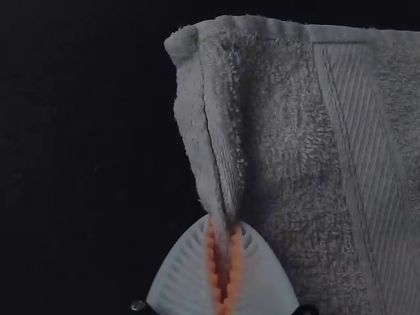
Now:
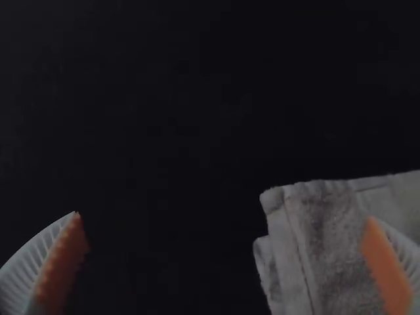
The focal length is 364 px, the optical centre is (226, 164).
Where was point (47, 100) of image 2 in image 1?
out of view
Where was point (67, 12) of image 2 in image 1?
out of view
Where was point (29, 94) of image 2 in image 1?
out of view
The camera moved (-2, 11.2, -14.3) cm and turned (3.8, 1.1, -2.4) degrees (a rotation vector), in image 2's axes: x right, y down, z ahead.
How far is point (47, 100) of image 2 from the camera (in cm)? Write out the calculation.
Match in image 1: out of view, so can't triangulate
Estimated depth ~ 22.4 cm
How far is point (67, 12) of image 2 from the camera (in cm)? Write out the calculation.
Match in image 1: out of view, so can't triangulate
Estimated depth ~ 25.4 cm
